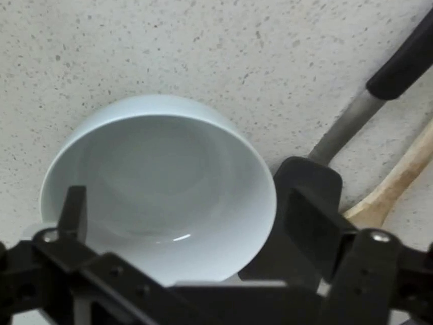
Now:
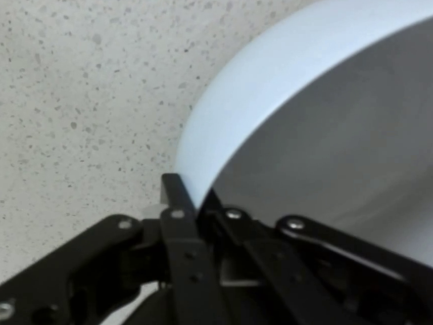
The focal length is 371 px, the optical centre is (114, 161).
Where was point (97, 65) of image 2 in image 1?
[89, 16]
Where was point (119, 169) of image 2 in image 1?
[83, 104]
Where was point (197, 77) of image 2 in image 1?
[158, 49]
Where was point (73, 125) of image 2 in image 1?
[57, 57]
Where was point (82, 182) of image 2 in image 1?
[51, 106]
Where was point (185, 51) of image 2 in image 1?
[155, 26]
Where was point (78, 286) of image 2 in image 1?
on the gripper
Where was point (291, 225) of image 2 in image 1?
on the gripper
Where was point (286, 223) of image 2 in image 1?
on the gripper
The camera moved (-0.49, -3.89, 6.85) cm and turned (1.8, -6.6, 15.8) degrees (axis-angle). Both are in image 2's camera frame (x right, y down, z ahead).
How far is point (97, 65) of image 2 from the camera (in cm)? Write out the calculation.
Same point in image 1: (89, 16)
Lens distortion: small
Corrected for the turn = (89, 16) rotated by (-1.8, 6.6, -15.8) degrees = (95, 36)
Disparity in y = 36 - 65 = -29 px
Pixels from centre = 36 - 161 = -125 px
Depth = (focal length × move down - pixels from centre × move ahead) / disparity = (371 × (-3.89) - (-125) × 6.85) / (-29) = (-1443.19 - (-856.25)) / (-29) = -586.94 / (-29) = 20.2 cm
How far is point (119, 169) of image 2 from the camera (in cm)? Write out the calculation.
Same point in image 1: (83, 104)
Lens distortion: small
Corrected for the turn = (83, 104) rotated by (-1.8, 6.6, -15.8) degrees = (113, 121)
Disparity in y = 121 - 169 = -48 px
Pixels from centre = 121 - 161 = -40 px
Depth = (focal length × move down - pixels from centre × move ahead) / disparity = (371 × (-3.89) - (-40) × 6.85) / (-48) = (-1443.19 - (-274)) / (-48) = -1169.19 / (-48) = 24.4 cm
